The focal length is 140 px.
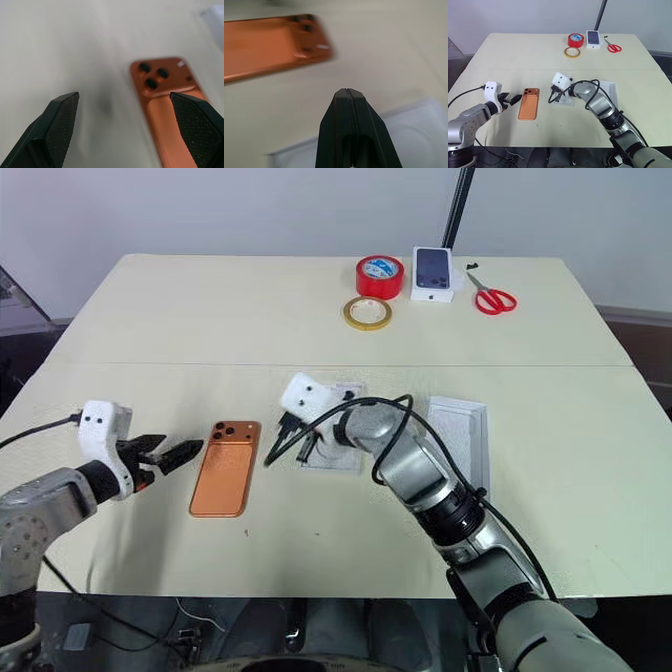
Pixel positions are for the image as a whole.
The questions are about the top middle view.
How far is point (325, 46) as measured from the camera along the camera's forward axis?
7.93 inches

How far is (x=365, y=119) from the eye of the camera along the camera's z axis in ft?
0.208

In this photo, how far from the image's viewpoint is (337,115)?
0.211 feet

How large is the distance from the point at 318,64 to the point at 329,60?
1.8cm

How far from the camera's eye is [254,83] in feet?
0.532

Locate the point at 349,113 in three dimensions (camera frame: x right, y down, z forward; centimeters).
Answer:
(0.7, 1.4, 6.5)

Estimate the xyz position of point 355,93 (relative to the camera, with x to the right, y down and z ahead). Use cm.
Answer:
(1.2, 0.5, 8.2)

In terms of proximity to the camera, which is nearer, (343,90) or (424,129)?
(343,90)

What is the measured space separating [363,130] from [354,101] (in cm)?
1.7

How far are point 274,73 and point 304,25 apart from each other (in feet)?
0.294

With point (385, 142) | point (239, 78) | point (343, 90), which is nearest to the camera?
point (385, 142)

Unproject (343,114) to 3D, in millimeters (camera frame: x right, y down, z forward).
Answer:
(5, 14, 65)

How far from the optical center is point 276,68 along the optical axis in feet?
0.568

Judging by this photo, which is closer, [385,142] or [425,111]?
[385,142]

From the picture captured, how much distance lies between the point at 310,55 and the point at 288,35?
47 mm

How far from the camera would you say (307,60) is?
0.606 ft

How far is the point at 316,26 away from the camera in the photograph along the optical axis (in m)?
0.214

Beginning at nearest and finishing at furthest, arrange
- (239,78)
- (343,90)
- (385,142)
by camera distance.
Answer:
(385,142) → (343,90) → (239,78)

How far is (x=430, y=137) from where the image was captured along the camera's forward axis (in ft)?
0.545

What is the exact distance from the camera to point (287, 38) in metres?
0.196

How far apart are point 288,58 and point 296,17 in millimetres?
75
